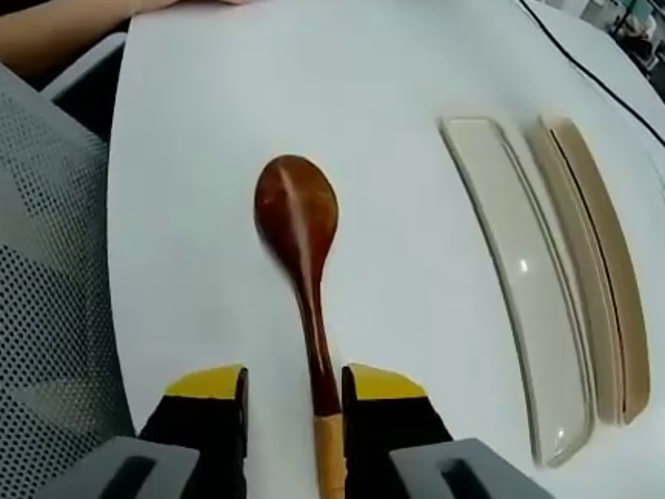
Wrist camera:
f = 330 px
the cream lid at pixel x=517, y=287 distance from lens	168 mm
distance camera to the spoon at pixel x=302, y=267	146 mm
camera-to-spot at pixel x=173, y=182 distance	160 mm
